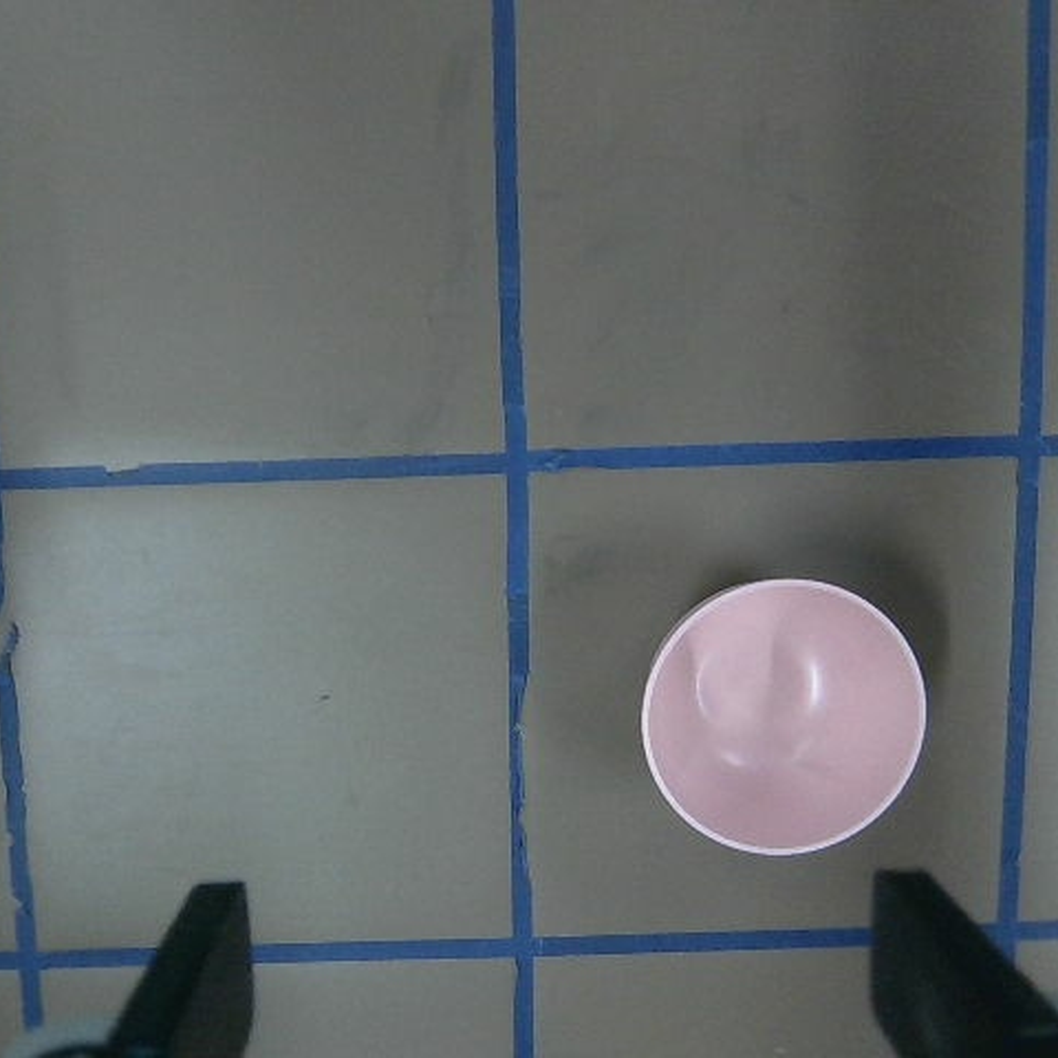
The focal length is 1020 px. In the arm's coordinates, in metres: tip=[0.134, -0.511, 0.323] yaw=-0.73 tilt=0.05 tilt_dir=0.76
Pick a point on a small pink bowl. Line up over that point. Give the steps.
Small pink bowl: pixel (785, 693)
Where the gripper would land: (507, 616)
Offset right in the picture ≈ 0.130 m
Offset up in the picture ≈ -0.039 m
Picture right, in the arm's axes = (cos(yaw), sin(yaw)) = (cos(-0.73), sin(-0.73)) = (0.745, -0.667)
Picture up, in the arm's axes = (-sin(yaw), cos(yaw)) = (0.667, 0.745)
Move = offset right × picture right + offset up × picture up = 0.130 × (0.745, -0.667) + (-0.039) × (0.667, 0.745) = (0.071, -0.116) m
Target = tip + move = (0.134, -0.511) + (0.071, -0.116) = (0.205, -0.627) m
Distance to move = √(0.071² + (-0.116)²) = 0.136 m
Already lined up (within 0.02 m)? 0.136 ≥ 0.02, so no
